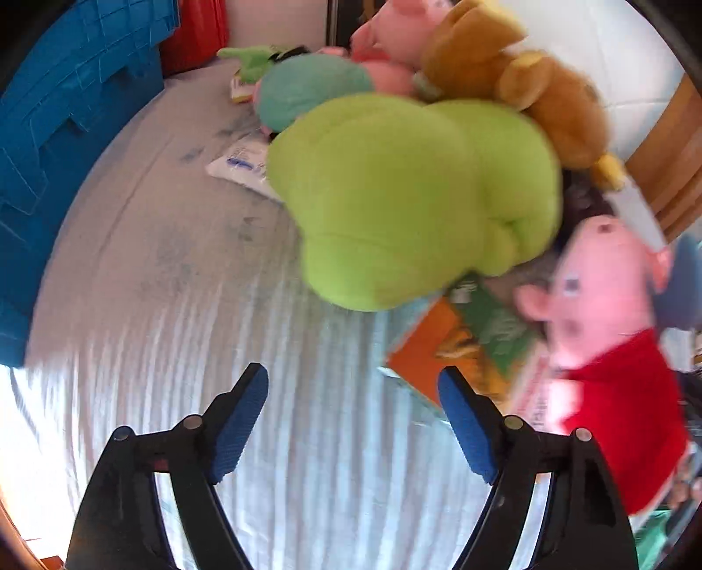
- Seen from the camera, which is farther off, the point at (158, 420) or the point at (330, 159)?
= point at (158, 420)
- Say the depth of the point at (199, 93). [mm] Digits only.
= 281
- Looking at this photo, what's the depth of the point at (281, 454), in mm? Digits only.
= 136
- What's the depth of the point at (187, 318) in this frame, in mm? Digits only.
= 161
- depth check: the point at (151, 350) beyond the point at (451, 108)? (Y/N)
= Y
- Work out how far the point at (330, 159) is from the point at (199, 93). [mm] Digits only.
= 392
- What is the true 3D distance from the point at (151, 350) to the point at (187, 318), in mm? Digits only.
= 38
